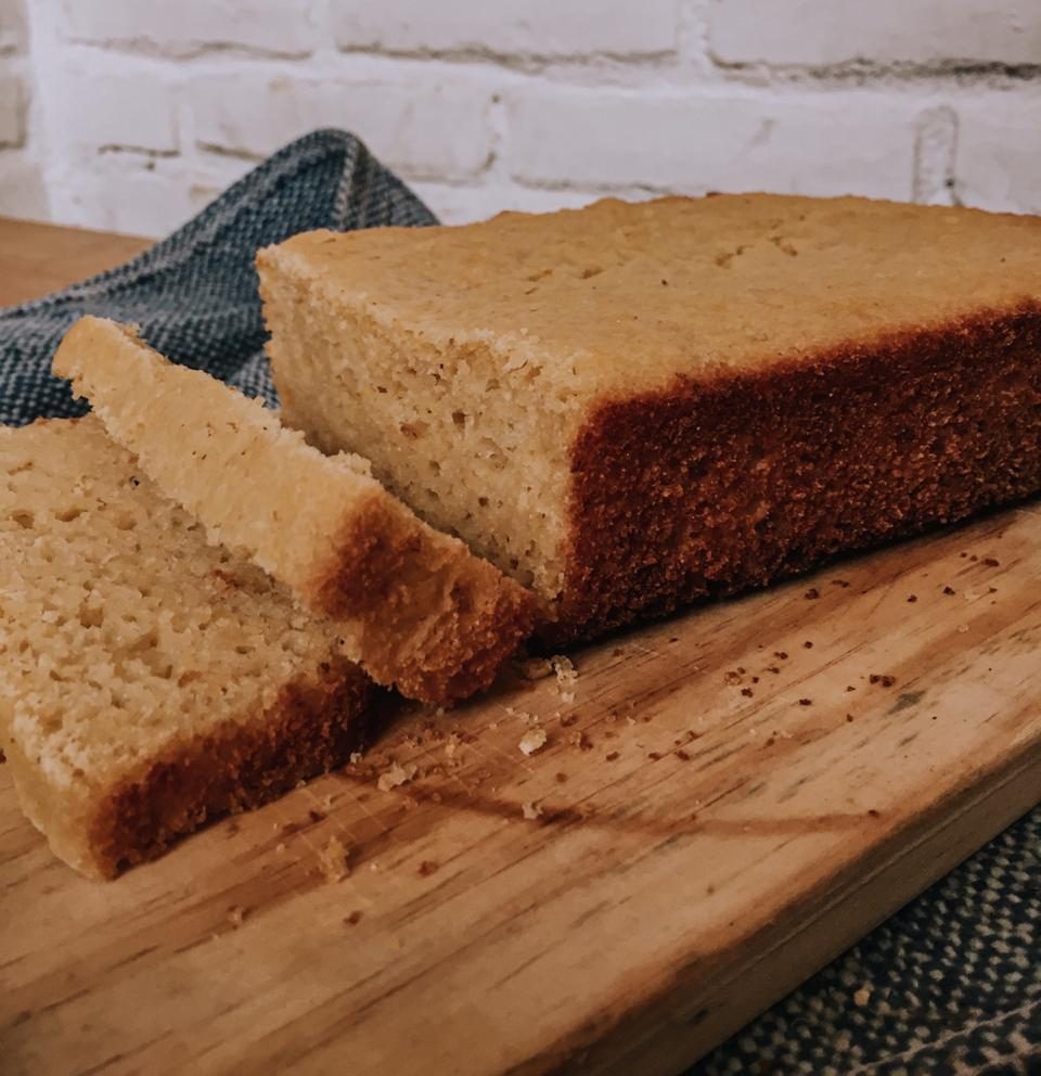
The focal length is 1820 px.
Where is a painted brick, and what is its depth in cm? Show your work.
Pixel: (712, 140)
Endpoints: (511, 137), (911, 146)
Apparent size = √((911 - 511)² + (146 - 137)²) = 400 px
Physical size ≈ 17.8 cm
Depth = focal length × physical size / apparent size = 1820 × 17.8 / 400 = 81.0 cm
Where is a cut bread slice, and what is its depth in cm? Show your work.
Pixel: (305, 520)
Endpoints: (67, 337), (500, 663)
Apparent size = √((500 - 67)² + (663 - 337)²) = 542 px
Physical size ≈ 13.2 cm
Depth = focal length × physical size / apparent size = 1820 × 13.2 / 542 = 44.3 cm
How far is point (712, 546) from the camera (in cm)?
49.6
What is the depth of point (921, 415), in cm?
52.5
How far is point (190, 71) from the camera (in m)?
1.023
